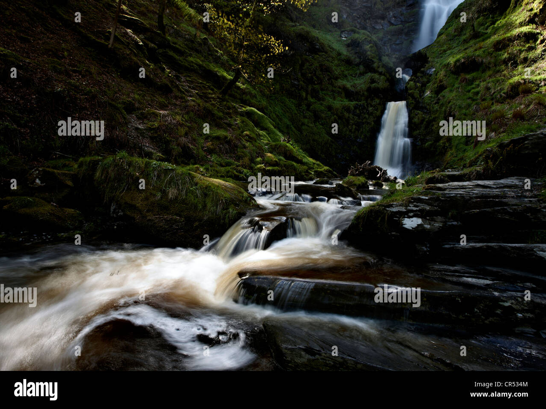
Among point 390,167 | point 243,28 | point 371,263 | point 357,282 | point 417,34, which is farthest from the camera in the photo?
point 417,34

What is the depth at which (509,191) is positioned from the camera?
16.1ft

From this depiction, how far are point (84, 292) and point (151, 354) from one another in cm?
217

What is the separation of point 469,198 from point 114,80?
40.6 ft

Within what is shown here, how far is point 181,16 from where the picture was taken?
19.2 m

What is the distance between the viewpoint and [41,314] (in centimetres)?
327

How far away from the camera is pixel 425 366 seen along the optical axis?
2278 millimetres

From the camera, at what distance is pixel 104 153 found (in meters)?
7.19

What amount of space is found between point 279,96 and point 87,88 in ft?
61.9

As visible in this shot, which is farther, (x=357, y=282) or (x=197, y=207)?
(x=197, y=207)

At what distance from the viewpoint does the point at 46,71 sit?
7166 millimetres

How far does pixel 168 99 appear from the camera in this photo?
37.2 ft

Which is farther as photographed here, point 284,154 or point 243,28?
point 284,154

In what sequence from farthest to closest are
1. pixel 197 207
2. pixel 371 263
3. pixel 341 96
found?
pixel 341 96 → pixel 197 207 → pixel 371 263

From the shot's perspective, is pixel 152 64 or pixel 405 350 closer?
pixel 405 350

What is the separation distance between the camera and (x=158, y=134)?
9026 millimetres

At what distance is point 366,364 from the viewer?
2.26m

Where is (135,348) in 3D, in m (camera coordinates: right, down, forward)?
(-1.56, 1.64, 2.67)

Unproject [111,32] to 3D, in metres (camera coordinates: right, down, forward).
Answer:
(-6.97, -7.44, 10.12)

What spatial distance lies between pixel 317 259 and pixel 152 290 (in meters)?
3.16

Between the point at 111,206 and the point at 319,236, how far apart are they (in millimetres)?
5415

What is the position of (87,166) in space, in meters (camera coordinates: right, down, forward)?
(-4.72, -0.97, 5.96)

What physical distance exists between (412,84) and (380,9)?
3970 cm
